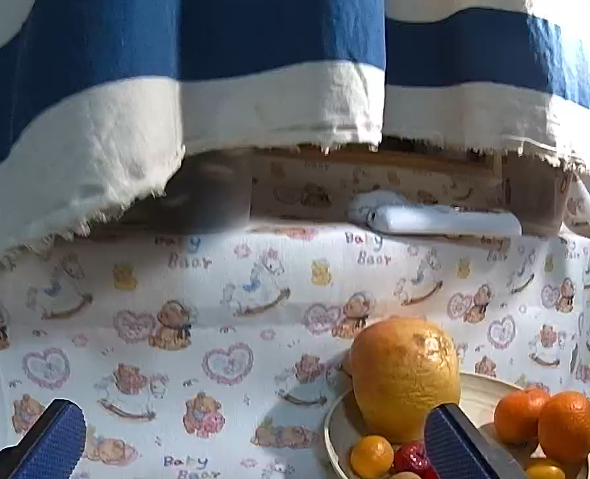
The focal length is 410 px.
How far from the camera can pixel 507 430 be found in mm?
242

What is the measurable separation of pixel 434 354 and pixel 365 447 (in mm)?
72

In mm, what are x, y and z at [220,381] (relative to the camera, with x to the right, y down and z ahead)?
(-52, 101, 272)

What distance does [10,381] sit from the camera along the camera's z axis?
8.72 inches

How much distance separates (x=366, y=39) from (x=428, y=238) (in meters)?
0.160

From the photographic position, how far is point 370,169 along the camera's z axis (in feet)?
1.418

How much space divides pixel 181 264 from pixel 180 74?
4.65 inches

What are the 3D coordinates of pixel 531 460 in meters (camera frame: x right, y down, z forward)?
(0.178, 0.152, 0.226)

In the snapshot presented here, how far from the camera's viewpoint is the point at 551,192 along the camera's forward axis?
0.366m

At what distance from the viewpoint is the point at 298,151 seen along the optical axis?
411 mm

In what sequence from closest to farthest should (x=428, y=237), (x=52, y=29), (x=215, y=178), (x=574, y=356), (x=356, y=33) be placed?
1. (x=52, y=29)
2. (x=356, y=33)
3. (x=215, y=178)
4. (x=428, y=237)
5. (x=574, y=356)

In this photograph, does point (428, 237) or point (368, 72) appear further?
point (428, 237)

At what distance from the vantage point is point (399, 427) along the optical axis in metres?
0.230

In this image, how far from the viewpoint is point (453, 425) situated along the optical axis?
0.090 metres

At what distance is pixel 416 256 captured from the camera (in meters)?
0.304

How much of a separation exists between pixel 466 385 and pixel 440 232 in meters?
0.136

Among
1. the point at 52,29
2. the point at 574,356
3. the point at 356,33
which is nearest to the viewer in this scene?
the point at 52,29

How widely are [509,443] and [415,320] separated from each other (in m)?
0.125

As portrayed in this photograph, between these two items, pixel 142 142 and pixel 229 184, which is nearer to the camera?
pixel 142 142

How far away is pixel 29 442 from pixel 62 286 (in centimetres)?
18.0

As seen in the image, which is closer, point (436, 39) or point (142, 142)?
point (142, 142)

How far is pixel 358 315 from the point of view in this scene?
29.8cm

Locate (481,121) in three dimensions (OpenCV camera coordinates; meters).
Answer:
(0.144, -0.093, 0.280)
